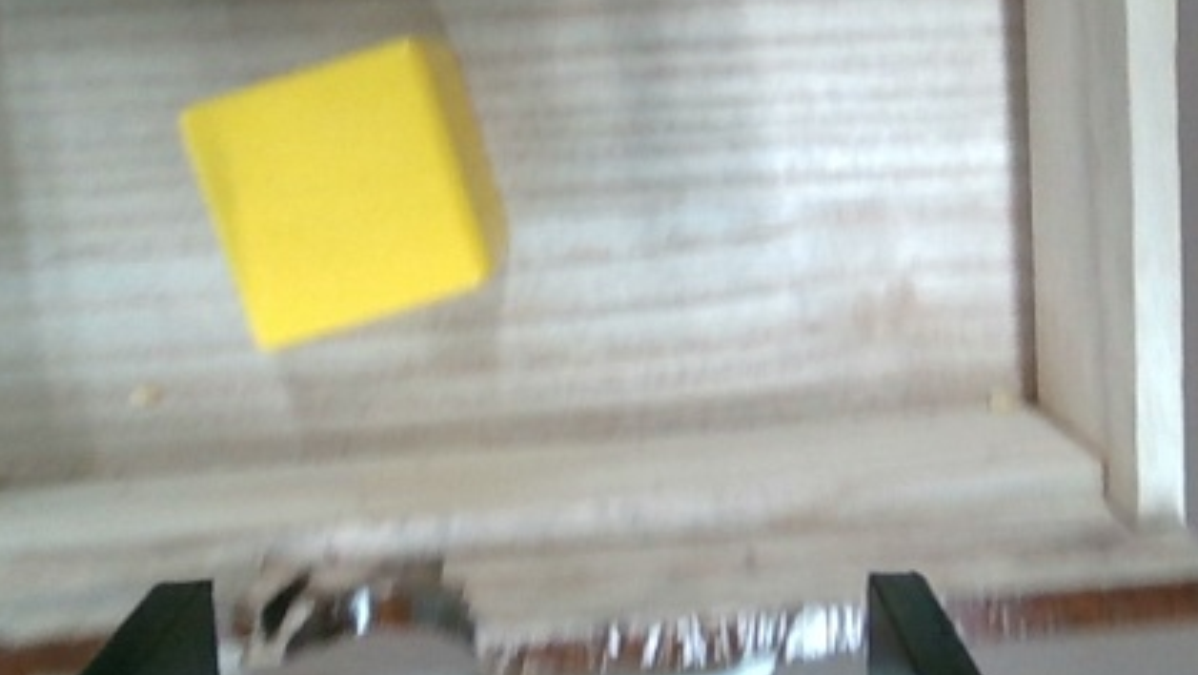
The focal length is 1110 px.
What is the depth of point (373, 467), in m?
0.264
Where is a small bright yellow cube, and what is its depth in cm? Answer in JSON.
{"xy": [335, 193], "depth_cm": 21.1}
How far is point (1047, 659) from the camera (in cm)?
38.0
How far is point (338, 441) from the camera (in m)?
0.268
